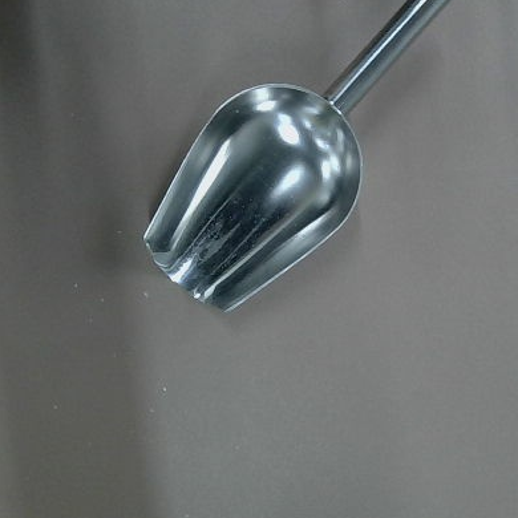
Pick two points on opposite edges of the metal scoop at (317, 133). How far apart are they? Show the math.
Physical size ≈ 7.8 cm
Edge pixels: (246, 90), (361, 159)
Size in pixels = √((361 - 246)² + (159 - 90)²) = 134 px
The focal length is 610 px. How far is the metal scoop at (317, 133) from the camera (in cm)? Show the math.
Distance from the camera = focal length · physical size / size in pixels = 610 · 7.8 / 134 = 35.5 cm
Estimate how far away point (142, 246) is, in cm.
39.2
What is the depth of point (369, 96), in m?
0.392
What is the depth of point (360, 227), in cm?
39.9
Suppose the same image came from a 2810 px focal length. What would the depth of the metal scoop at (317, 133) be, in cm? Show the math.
Distance from the camera = focal length · physical size / size in pixels = 2810 · 7.8 / 134 = 163.6 cm
